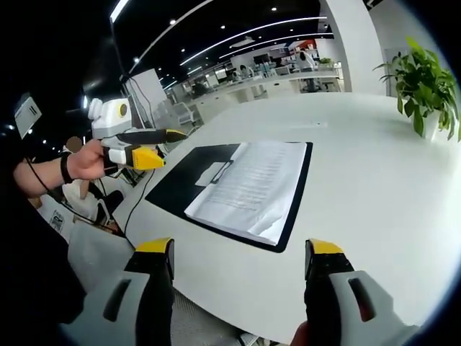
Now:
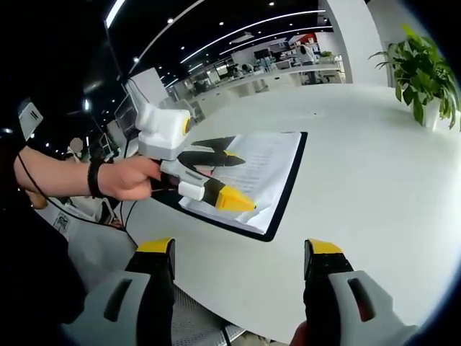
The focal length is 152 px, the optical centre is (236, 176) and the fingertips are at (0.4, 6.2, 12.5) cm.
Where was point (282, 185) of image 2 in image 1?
[291, 196]
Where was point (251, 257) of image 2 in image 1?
[260, 267]
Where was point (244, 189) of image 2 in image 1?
[254, 200]
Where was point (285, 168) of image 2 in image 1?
[293, 179]
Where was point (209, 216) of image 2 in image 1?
[218, 227]
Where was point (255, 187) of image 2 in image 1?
[265, 198]
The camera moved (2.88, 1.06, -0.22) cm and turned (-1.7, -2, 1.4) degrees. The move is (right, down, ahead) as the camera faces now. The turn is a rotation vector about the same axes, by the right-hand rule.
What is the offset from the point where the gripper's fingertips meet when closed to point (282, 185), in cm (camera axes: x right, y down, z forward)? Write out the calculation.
In image 1: (291, 196)
Lens distortion: too large to triangulate
Depth by eye ≈ 26.9 cm
Right of the camera ≈ 8.5 cm
Down from the camera ≈ 1.7 cm
Offset = (right, down, depth) − fingertips = (8.5, 1.7, 26.9) − (0.4, 6.2, 12.5) = (8.1, -4.5, 14.4) cm
Between the fingers? no
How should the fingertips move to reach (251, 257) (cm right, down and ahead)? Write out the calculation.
In image 1: (260, 267)
Lens distortion: too large to triangulate
Depth by eye ≈ 19.5 cm
Right of the camera ≈ 2.1 cm
Down from the camera ≈ 11.6 cm
Offset = (right, down, depth) − fingertips = (2.1, 11.6, 19.5) − (0.4, 6.2, 12.5) = (1.7, 5.4, 7.0) cm
Between the fingers? no
